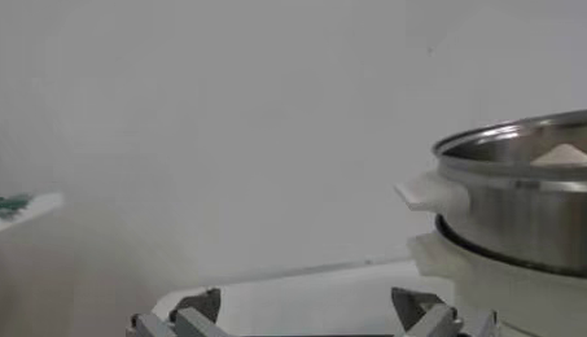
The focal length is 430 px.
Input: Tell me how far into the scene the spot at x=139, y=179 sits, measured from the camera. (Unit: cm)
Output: ~70.6 cm
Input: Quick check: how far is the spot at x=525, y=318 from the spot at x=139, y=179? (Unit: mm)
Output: ~593 mm
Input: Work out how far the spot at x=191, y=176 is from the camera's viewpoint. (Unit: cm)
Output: ~70.1 cm
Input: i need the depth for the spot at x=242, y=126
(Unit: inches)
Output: ~26.8 in
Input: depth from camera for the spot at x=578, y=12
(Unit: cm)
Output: ~62.4 cm
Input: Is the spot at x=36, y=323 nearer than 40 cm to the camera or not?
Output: no
